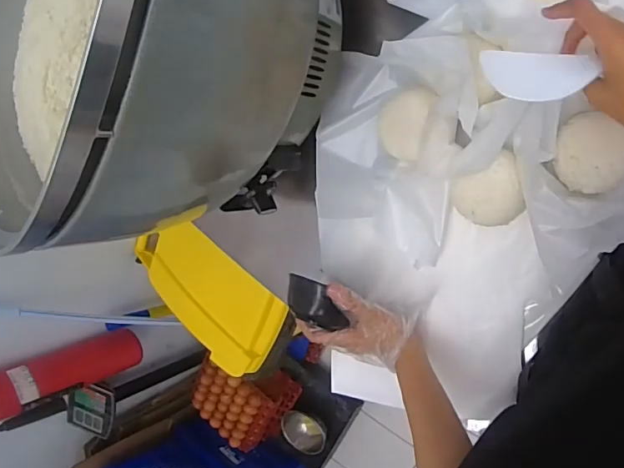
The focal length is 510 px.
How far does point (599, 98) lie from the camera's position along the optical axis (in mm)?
355

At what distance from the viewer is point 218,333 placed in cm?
115.1

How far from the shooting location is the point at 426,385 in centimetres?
53.6

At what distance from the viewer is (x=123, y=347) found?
1431 millimetres

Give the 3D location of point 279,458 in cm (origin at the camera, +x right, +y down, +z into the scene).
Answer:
(-16.1, 82.3, 176.2)

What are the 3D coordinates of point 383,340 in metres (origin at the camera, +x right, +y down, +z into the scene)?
(0.077, 0.121, 0.571)

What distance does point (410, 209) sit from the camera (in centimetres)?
55.1

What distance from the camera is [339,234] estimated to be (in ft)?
2.13

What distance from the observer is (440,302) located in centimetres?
59.0

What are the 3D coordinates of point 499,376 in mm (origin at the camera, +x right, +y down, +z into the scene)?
(210, 175, 563)

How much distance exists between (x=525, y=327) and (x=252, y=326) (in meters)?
0.68

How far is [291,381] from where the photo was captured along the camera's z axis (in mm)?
1677

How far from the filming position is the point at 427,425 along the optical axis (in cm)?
50.3
